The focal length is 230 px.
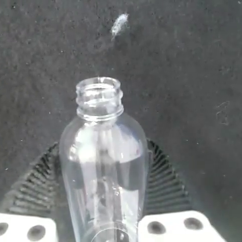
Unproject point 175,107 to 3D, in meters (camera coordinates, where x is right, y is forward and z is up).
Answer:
(0.038, 0.161, 0.009)

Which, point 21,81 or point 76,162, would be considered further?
point 21,81

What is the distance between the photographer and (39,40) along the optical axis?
0.152 meters

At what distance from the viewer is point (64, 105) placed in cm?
15.8

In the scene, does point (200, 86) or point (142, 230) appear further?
point (200, 86)

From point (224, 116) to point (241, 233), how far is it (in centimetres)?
8.8

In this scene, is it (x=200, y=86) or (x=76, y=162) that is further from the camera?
(x=200, y=86)

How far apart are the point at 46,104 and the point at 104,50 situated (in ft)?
0.180

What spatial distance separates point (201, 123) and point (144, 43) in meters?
0.068

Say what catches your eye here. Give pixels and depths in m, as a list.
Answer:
- uncapped bottle [104, 166]: 0.104 m

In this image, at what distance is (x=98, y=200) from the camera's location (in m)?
0.108

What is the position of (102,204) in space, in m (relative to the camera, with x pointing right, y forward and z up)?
(-0.009, 0.108, -0.039)

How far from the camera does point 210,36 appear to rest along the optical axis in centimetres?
15.5

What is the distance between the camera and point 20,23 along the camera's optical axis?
0.150m

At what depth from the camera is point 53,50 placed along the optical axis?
153 mm

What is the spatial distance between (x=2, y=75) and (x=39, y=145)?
0.178ft

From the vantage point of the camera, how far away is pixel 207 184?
0.168 metres

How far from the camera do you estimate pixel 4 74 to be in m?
0.154
